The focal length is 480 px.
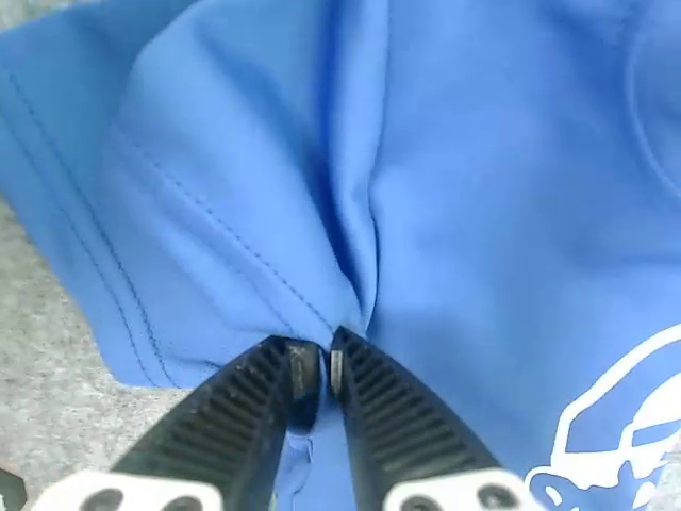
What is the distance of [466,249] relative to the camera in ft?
0.458

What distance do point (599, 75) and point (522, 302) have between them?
65 mm

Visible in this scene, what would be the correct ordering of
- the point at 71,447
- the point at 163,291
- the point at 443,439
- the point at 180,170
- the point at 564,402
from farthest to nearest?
the point at 71,447
the point at 564,402
the point at 163,291
the point at 180,170
the point at 443,439

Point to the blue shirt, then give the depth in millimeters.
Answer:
[447, 213], 135 millimeters

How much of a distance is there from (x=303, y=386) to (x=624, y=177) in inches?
4.01

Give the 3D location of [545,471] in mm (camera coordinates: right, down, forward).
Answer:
(65, 72, 161)

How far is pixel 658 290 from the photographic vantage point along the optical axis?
0.455ft

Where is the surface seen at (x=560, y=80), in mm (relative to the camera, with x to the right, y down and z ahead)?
(53, -45, 123)

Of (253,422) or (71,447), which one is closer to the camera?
(253,422)

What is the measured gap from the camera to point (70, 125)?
11.7 cm

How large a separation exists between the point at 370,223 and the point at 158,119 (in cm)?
5.9

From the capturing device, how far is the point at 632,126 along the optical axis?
124 millimetres

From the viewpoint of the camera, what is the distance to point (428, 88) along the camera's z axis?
121 mm

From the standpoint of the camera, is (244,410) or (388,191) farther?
(388,191)

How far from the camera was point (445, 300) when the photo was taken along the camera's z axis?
5.70 inches

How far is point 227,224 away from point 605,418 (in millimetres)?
131

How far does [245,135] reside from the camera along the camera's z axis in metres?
0.110

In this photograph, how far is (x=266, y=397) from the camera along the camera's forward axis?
102 millimetres
